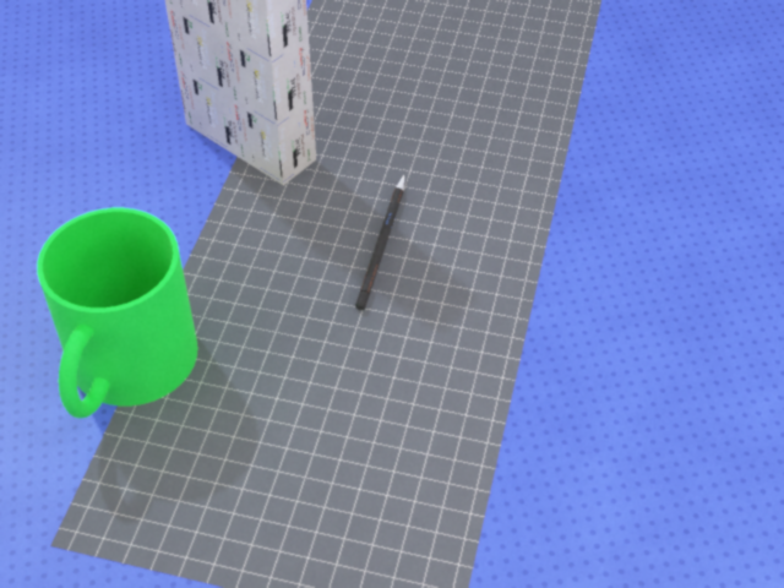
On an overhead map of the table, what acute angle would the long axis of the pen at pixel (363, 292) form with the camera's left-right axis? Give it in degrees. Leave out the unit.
76

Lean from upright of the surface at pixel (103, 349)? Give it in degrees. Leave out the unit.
0

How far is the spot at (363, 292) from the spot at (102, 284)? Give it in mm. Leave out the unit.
165

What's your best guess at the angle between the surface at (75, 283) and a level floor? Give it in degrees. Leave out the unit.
90

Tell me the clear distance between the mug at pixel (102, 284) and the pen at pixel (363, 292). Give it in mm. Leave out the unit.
103

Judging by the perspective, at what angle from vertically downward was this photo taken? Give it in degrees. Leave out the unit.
40

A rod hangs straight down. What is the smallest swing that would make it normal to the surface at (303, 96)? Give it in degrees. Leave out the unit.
90

